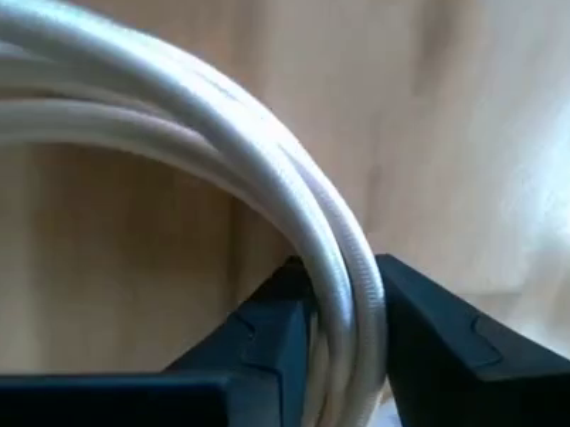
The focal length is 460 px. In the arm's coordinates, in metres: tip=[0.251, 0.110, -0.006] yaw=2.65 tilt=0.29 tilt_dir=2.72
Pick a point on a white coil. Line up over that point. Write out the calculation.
White coil: pixel (125, 94)
Spot straight below the gripper: (334, 254)
Error right in the picture: about -0.044 m
Error up in the picture: about 0.044 m
Picture right, in the arm's axes = (cos(yaw), sin(yaw)) = (cos(2.65), sin(2.65)) = (-0.882, 0.472)
Picture up, in the arm's axes = (-sin(yaw), cos(yaw)) = (-0.472, -0.882)
Move = error right * picture right + error up * picture up = -0.044 * (-0.882, 0.472) + 0.044 * (-0.472, -0.882) = (0.018, -0.060) m
Target = tip + move = (0.251, 0.110) + (0.018, -0.060) = (0.269, 0.050) m
Length of the move = sqrt(0.018^2 + (-0.060)^2) = 0.063 m
Lined up before moving (within 0.02 m)? 0.063 >= 0.02, so no
